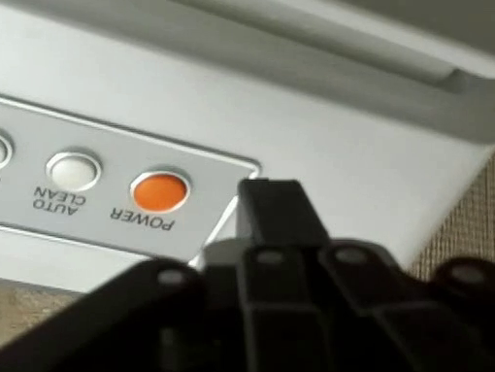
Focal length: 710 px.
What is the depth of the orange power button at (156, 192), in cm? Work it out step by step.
True span ≈ 1.7 cm
Edge pixels: (131, 192), (188, 192)
Span in the image = 188 − 131 = 57 px
Distance = focal length × true span / span in the image = 710 × 1.7 / 57 = 21.2 cm
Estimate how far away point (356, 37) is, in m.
0.194
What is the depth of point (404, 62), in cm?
20.3
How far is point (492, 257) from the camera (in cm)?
64.3
